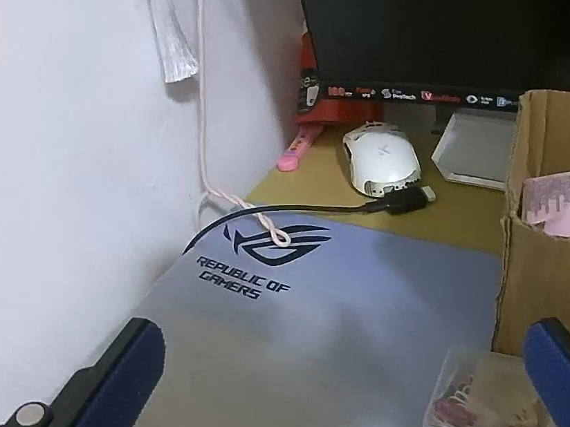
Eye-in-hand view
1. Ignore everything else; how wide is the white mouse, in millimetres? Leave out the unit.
61
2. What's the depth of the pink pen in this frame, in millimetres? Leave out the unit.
489
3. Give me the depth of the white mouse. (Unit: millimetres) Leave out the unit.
382
